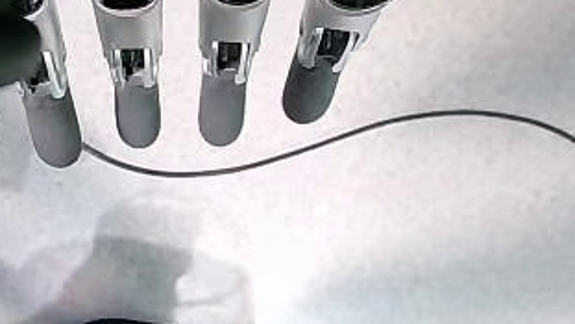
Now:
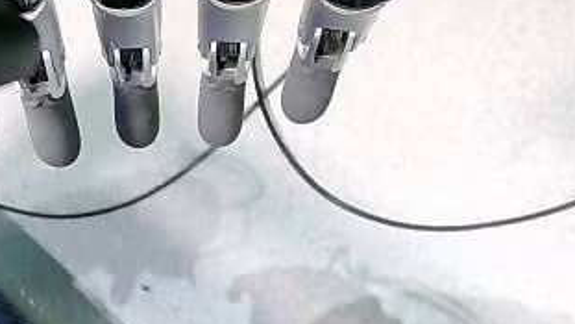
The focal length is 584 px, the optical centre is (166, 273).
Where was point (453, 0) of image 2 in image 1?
out of view
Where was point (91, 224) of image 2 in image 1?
out of view
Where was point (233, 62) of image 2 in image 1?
on the gripper
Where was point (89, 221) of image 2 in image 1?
out of view
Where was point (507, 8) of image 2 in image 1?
out of view
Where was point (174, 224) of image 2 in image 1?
out of view
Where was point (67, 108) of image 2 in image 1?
on the gripper
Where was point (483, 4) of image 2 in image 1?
out of view
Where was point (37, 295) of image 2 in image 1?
out of view
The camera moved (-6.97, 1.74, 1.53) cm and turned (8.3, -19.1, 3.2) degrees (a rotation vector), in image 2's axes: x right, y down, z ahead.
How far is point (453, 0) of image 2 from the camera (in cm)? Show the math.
In image 1: out of view, so can't triangulate
Estimated depth ≈ 53.5 cm
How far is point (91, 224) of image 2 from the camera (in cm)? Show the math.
In image 1: out of view, so can't triangulate
Estimated depth ≈ 58.9 cm
